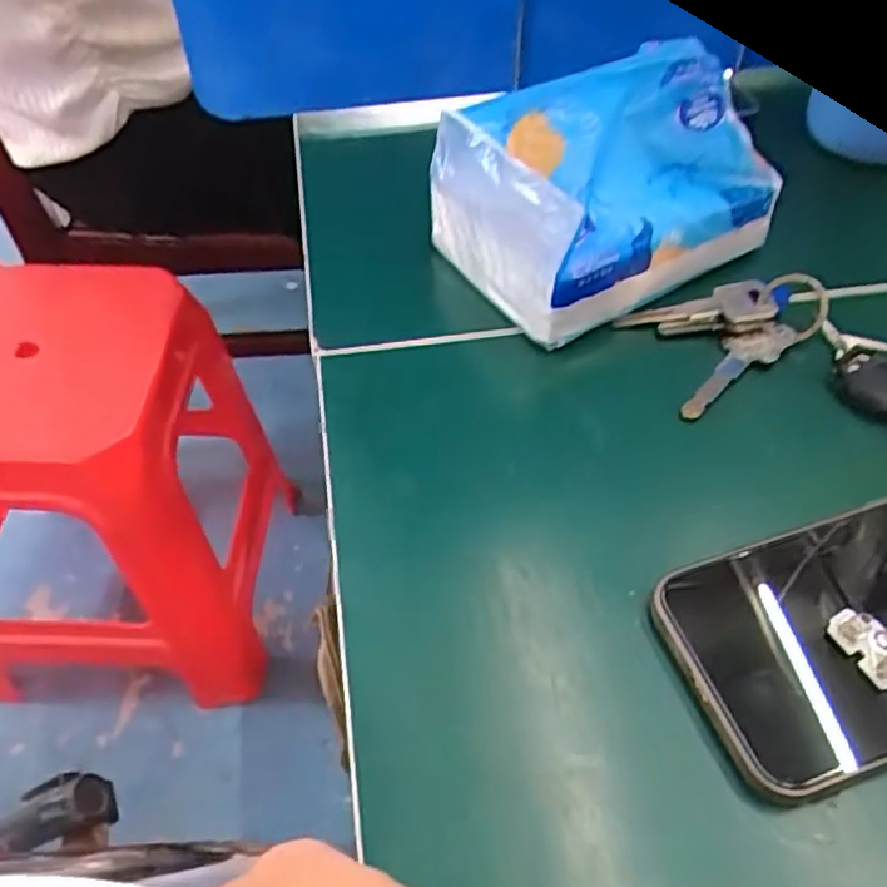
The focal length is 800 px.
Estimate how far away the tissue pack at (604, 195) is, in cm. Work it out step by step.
Edges: (434, 246), (733, 103)
Actual size ≈ 15.1 cm
Apparent size = √((733 - 434)² + (246 - 103)²) = 331 px
Depth = focal length × actual size / apparent size = 800 × 15.1 / 331 = 36.5 cm
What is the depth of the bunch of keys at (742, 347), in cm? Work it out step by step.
Edges: (680, 408), (828, 301)
Actual size ≈ 8.1 cm
Apparent size = √((828 - 680)² + (408 - 301)²) = 183 px
Depth = focal length × actual size / apparent size = 800 × 8.1 / 183 = 35.4 cm
